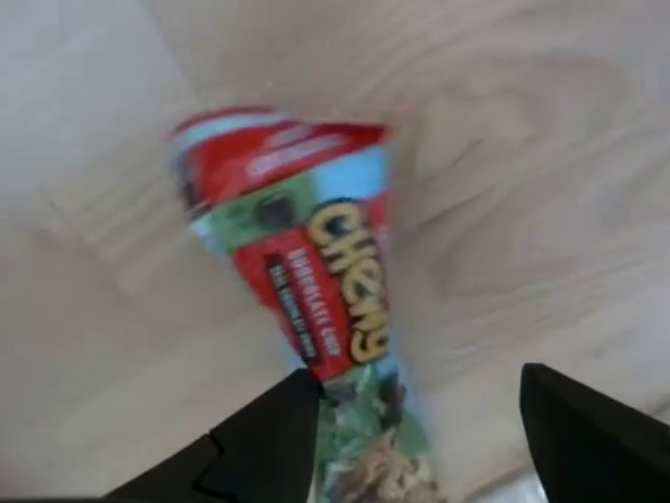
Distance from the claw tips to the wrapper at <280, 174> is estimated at 2.0 in.
